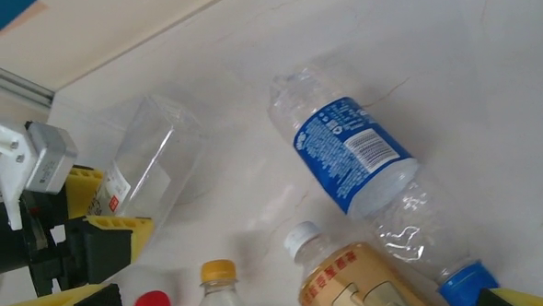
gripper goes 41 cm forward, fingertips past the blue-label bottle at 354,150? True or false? true
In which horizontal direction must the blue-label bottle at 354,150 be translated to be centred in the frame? left
